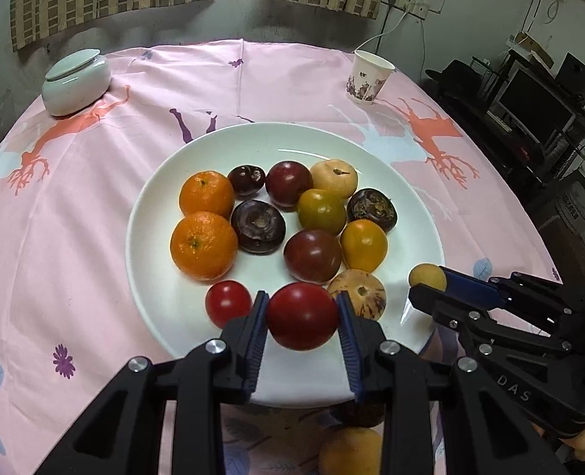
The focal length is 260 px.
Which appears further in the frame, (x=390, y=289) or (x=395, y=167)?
(x=395, y=167)

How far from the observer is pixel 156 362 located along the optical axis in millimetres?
146

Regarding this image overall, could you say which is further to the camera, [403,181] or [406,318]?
[403,181]

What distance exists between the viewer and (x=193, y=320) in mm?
162

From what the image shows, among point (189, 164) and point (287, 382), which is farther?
point (189, 164)

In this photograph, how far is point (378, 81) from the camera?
1.163 ft

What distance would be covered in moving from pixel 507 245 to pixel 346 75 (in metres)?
0.427

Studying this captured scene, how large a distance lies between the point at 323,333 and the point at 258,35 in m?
1.119

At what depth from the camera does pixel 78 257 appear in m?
0.172

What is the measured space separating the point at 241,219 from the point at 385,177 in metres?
0.155

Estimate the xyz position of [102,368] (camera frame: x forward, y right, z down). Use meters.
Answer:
(0.132, -0.135, 0.093)

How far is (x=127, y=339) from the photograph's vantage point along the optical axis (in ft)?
0.492

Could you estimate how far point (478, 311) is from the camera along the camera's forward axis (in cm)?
11.3

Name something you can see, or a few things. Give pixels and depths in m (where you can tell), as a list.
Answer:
- smaller red tomato (228, 302): 0.151 m
- lidded white jar (76, 81)
- white plate (199, 164): 0.224 m
- yellow fruit (350, 457)
- paper cup (367, 77): 0.351 m

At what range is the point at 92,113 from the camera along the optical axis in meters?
0.281

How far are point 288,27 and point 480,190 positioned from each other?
0.969 m

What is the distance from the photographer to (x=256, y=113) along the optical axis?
0.326m

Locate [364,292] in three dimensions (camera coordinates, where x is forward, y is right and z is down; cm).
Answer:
(16.2, 4.6, 3.5)
